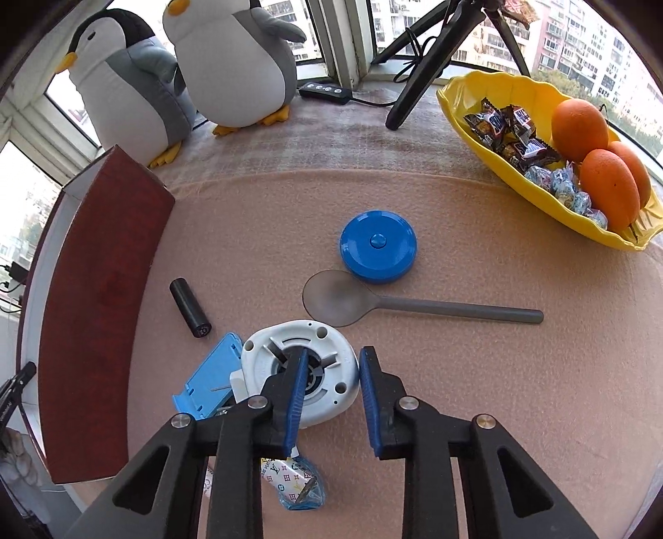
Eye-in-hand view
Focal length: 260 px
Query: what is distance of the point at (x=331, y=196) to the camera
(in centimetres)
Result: 19.4 centimetres.
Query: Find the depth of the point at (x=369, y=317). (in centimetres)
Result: 15.9 centimetres.
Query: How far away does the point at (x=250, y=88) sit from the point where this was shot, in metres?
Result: 0.193 metres.
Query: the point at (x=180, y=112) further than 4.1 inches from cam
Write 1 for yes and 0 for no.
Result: 1
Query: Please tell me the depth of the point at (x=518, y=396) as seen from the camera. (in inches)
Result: 4.8 inches.
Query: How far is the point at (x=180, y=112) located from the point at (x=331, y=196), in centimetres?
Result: 25.9 centimetres.
